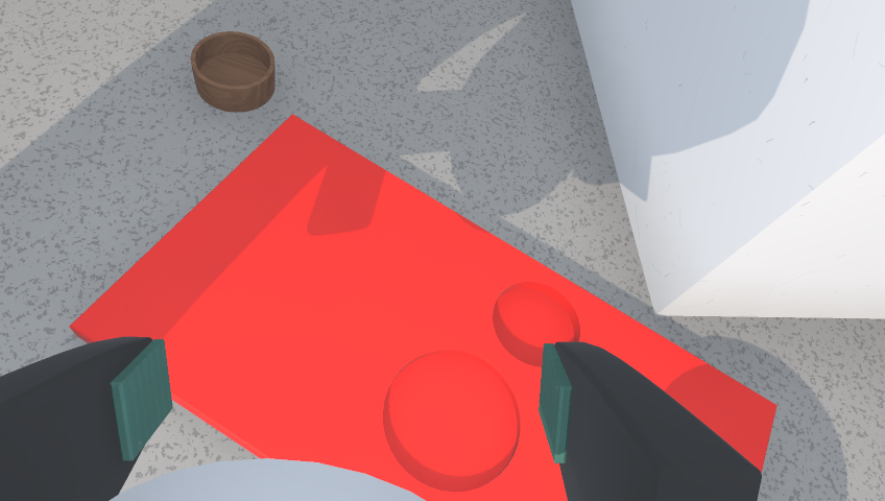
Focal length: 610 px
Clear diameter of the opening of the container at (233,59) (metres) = 0.029 metres
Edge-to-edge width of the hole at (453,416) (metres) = 0.046 metres
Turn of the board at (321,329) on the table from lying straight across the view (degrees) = 30°
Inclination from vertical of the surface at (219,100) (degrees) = 1°
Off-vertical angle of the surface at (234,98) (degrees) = 1°
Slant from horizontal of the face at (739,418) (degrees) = 0°
